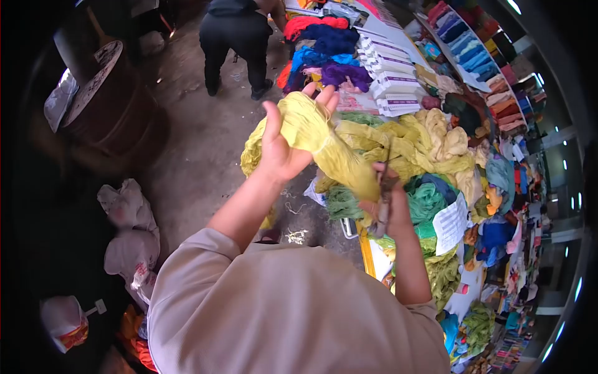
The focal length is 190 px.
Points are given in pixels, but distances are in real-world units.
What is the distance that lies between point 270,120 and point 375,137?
624 mm

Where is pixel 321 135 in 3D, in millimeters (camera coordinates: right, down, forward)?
(24, -81, 284)

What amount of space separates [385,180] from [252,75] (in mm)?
1288

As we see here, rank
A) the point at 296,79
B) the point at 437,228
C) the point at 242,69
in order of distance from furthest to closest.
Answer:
the point at 242,69 > the point at 296,79 > the point at 437,228

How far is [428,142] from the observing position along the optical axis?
826mm

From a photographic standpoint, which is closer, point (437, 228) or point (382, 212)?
point (382, 212)

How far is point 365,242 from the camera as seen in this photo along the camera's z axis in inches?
30.54

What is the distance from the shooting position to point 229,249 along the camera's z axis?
289mm

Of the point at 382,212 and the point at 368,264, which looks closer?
the point at 382,212

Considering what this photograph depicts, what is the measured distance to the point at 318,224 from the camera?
4.780 ft

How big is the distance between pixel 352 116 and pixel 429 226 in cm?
59.6

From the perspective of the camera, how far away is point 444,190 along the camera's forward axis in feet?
2.352

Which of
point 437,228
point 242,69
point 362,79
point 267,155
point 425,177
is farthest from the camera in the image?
point 242,69

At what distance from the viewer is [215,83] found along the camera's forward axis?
1286mm

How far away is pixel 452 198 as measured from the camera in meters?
0.677

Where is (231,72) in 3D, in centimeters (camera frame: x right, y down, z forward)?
(-72.7, -114.4, 152.1)

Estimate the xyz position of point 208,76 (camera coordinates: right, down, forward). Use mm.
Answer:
(-753, -871, 1156)

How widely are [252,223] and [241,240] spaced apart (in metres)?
0.041

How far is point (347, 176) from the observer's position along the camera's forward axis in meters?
0.325

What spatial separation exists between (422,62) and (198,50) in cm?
234.2

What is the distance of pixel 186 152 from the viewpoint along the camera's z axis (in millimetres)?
1245

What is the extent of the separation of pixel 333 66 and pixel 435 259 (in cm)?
104.0

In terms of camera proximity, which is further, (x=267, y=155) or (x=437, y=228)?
(x=437, y=228)
